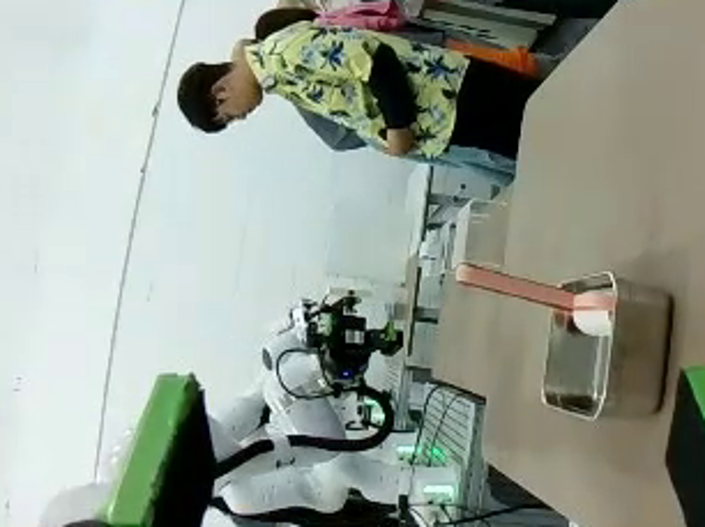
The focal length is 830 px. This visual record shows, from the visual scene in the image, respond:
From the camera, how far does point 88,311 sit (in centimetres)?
469.4

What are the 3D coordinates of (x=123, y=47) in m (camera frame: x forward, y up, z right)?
(4.776, 1.260, -1.396)

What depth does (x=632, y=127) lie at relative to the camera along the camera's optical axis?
2.695ft

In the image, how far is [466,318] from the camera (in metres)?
2.599

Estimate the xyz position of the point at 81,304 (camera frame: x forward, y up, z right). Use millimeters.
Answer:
(4691, -261, -1571)

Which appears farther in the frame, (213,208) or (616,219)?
(213,208)

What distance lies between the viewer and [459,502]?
2.168m

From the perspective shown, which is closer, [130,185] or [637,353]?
[637,353]

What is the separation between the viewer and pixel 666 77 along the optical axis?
74.4cm

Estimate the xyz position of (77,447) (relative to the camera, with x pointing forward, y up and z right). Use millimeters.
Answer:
(4678, -1096, -1624)

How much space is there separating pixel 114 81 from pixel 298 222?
1.384m

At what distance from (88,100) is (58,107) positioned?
0.615 feet

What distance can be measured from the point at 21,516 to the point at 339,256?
2.521 meters

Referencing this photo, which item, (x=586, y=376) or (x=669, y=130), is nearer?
(x=669, y=130)

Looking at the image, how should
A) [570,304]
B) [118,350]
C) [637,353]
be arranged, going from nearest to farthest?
[637,353], [570,304], [118,350]

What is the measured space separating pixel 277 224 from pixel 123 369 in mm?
1241

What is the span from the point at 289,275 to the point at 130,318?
963 mm

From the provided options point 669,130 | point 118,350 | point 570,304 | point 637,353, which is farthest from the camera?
point 118,350

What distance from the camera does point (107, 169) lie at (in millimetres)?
4738

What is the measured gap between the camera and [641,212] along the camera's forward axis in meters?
0.771

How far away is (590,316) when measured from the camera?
0.742 meters

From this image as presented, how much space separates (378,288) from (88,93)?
2.075 meters

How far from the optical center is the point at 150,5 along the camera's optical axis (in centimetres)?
479.5
